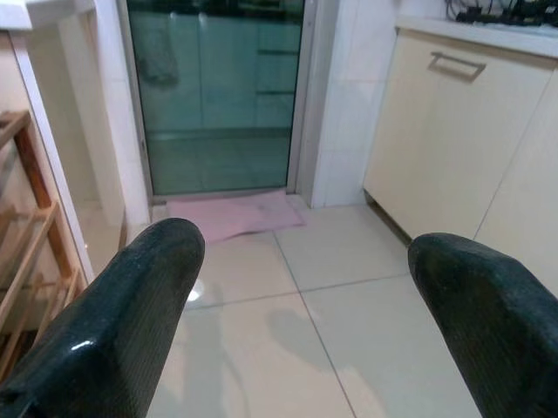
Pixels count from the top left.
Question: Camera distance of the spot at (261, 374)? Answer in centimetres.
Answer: Its depth is about 87.9 centimetres.

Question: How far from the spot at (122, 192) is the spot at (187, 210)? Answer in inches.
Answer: They're about 10.7 inches apart.

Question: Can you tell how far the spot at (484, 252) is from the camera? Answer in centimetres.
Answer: 7.8 centimetres.

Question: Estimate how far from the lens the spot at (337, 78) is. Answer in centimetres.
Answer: Its depth is about 124.3 centimetres.

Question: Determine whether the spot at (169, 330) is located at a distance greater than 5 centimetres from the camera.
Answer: yes

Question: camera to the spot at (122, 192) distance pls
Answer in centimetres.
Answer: The camera is 122.4 centimetres from the spot at (122, 192).

